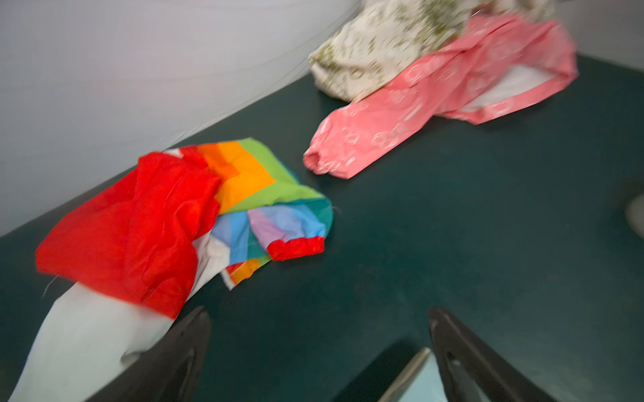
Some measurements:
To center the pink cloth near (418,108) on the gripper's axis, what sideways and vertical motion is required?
The gripper should go 17.8 centimetres right and 4.1 centimetres up.
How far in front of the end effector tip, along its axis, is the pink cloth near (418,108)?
35.6 centimetres from the fingertips.
